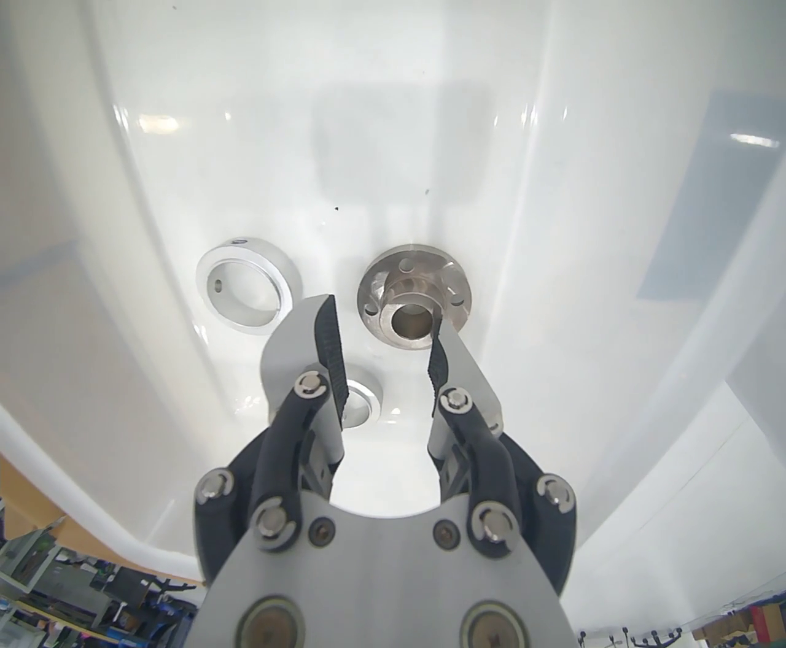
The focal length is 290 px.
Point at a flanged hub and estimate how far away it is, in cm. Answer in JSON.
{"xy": [414, 302], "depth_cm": 13.4}
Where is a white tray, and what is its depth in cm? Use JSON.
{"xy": [394, 140], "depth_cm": 11.5}
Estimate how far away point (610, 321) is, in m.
0.149
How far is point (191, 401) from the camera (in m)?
0.217
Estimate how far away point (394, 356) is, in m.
0.175
